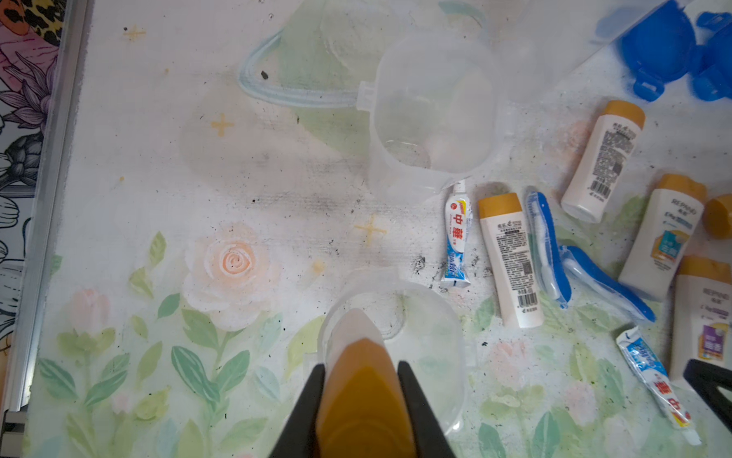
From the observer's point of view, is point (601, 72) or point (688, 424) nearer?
point (688, 424)

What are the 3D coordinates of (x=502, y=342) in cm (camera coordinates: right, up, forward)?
(13.5, -10.5, 27.8)

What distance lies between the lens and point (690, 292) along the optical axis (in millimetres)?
271

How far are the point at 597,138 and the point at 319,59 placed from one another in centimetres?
29.4

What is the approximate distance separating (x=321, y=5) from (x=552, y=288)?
0.365 meters

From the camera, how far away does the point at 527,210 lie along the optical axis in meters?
0.287

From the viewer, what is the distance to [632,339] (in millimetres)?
279

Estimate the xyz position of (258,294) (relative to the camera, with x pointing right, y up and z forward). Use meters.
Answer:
(-0.106, -0.060, 0.273)

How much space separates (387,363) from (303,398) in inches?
0.97

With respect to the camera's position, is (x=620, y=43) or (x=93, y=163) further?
(x=620, y=43)

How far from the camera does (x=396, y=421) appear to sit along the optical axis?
0.065m

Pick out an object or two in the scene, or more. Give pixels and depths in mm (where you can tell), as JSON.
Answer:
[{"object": "white bottle", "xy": [356, 333]}, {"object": "upright clear cup", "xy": [440, 360]}, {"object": "table", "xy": [234, 176], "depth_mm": 282}]

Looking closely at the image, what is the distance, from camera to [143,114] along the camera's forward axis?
0.284 m

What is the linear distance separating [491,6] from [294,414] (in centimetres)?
39.5

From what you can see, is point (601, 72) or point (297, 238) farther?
point (601, 72)

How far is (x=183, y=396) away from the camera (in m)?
0.264

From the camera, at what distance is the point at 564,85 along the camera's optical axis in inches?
11.85

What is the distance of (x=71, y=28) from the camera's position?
291 mm
